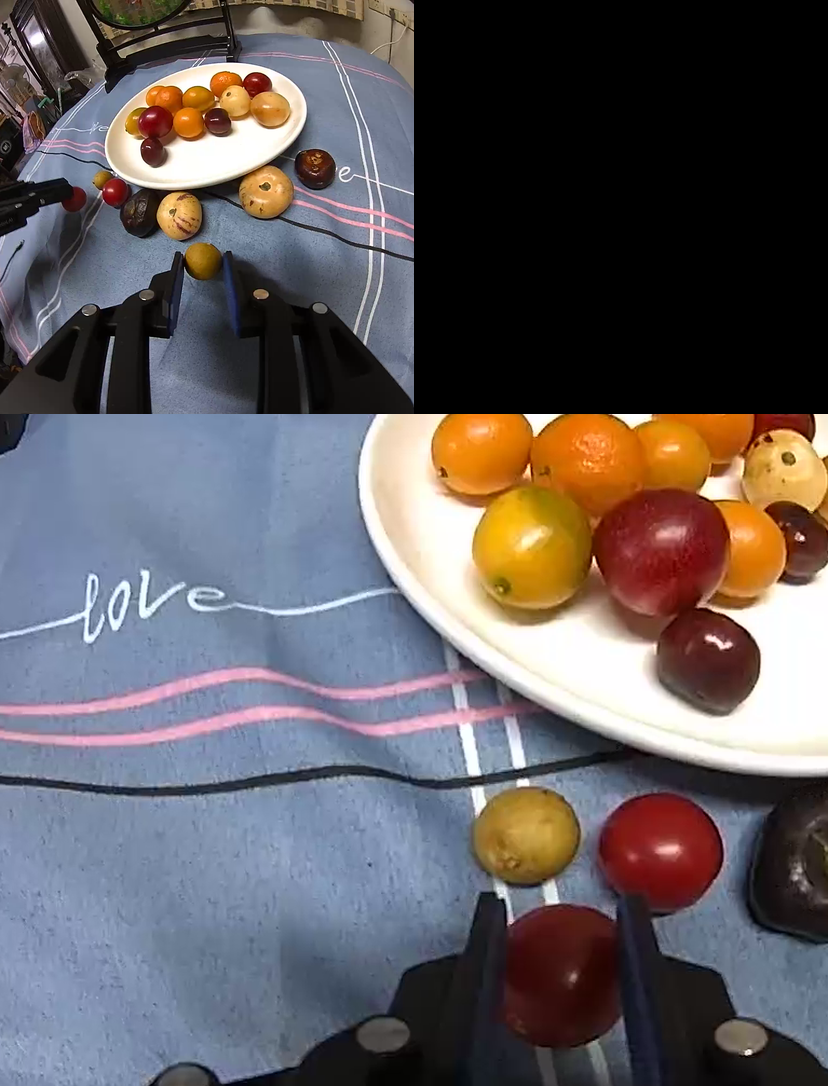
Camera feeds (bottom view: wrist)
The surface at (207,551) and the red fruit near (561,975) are 201mm apart.
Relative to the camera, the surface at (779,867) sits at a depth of 154mm.
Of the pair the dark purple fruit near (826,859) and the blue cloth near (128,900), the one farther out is the blue cloth.
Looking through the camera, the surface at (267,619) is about 223mm away.
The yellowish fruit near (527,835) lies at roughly 162mm from the camera.
